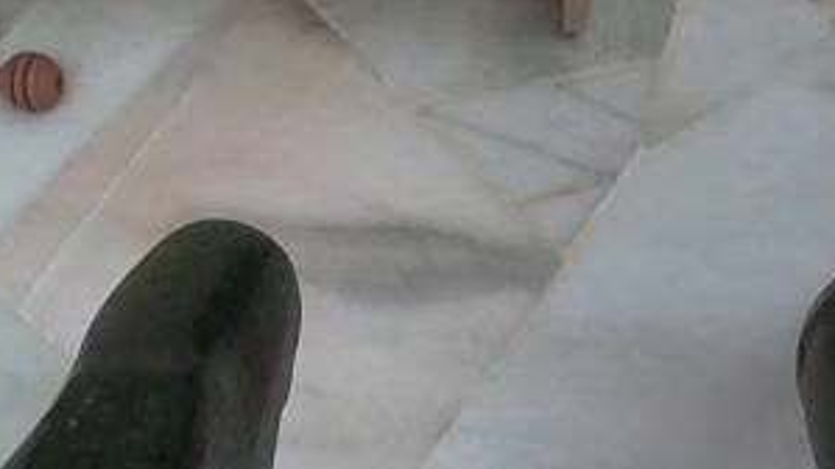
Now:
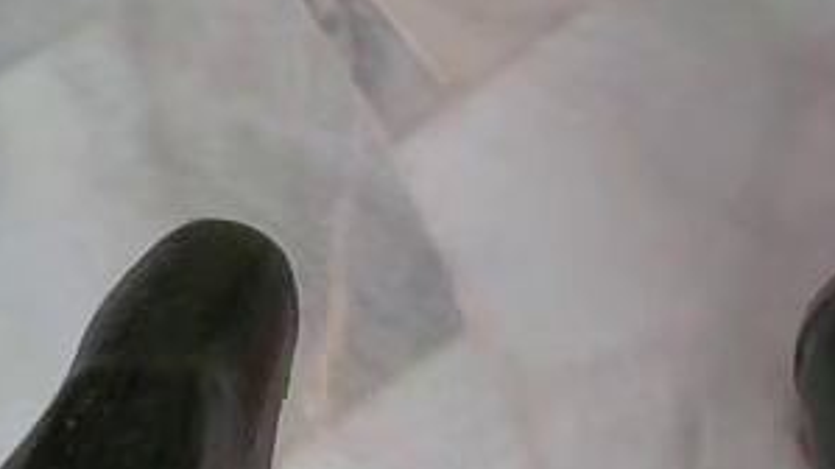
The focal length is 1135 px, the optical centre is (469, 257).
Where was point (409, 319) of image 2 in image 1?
out of view
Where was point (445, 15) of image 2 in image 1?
[310, 459]
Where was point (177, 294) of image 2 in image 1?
on the gripper
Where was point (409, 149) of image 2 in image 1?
out of view
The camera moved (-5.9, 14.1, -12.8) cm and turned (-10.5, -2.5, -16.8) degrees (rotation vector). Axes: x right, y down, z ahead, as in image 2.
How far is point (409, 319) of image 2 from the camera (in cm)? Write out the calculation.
In image 1: out of view, so can't triangulate
Estimated depth ≈ 72.5 cm
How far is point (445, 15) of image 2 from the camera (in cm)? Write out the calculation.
In image 1: (310, 459)
Lens distortion: small
Corrected for the turn = (310, 459) rotated by (10.5, 2.5, 16.8) degrees = (341, 205)
Disparity in y = 205 - 15 = 190 px
Pixels from centre = 205 - 257 = -52 px
Depth = (focal length · move down - pixels from centre · move ahead) / disparity = (1135 · 14.1 - (-52) · (-12.8)) / 190 = (16003.5 - 665.6) / 190 = 15337.9 / 190 = 80.7 cm
